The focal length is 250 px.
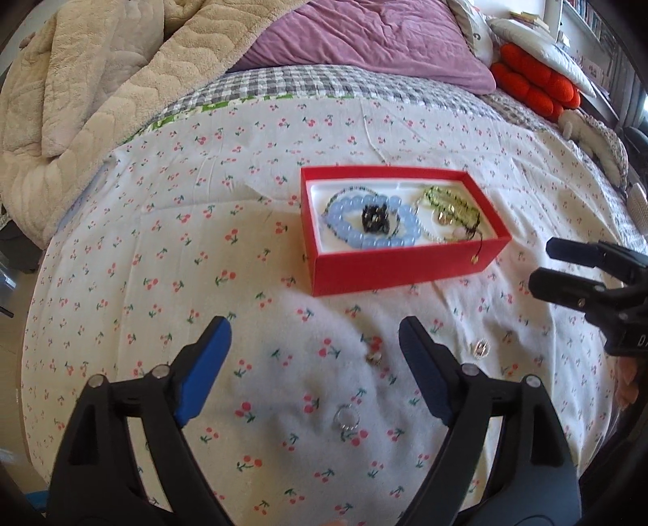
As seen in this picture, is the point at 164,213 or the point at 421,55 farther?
the point at 421,55

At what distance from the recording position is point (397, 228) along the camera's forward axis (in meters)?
0.189

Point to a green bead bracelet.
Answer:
(448, 200)

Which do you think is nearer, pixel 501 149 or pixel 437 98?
pixel 501 149

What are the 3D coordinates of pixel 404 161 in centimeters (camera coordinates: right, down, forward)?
(11.5, -11.9, 28.5)

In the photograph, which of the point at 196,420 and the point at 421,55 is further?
the point at 421,55

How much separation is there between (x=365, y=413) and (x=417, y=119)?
1.317 ft

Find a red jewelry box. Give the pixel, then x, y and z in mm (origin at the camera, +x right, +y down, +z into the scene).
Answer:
(405,265), at (67, 8, 173)

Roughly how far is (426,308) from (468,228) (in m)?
0.083

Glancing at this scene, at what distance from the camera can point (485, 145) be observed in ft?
1.129

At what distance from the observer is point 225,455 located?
122mm

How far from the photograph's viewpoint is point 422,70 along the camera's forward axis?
1.526 feet

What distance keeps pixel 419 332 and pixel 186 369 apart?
0.092 metres

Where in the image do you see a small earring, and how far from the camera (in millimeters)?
[373, 356], 169 millimeters

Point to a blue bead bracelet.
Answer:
(367, 241)

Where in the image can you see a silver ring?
(346, 417)

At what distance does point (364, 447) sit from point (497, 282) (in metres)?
0.197

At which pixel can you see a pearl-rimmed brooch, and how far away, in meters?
(480,347), 0.170 meters

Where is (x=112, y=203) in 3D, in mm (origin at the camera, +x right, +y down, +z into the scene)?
(-292, -75, 270)

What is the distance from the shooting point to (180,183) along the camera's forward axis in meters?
0.253

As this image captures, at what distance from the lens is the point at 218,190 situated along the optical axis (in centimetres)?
24.3

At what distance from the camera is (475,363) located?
16.3 cm

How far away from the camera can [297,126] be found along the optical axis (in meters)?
0.314
